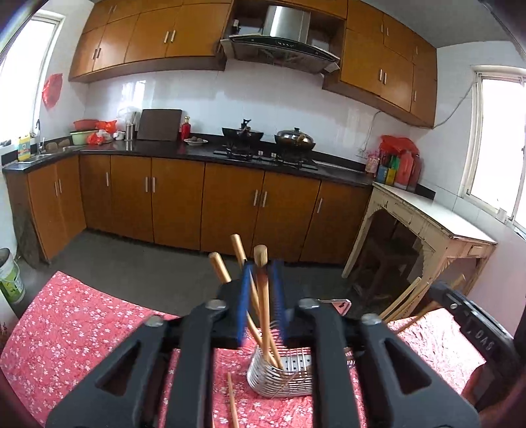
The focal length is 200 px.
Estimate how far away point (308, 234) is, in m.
1.447
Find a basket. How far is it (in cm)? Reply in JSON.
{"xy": [273, 387], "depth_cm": 20.4}
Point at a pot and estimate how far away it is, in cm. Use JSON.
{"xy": [298, 140], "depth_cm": 134.8}
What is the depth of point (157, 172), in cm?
119.2
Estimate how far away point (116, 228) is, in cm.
134.6
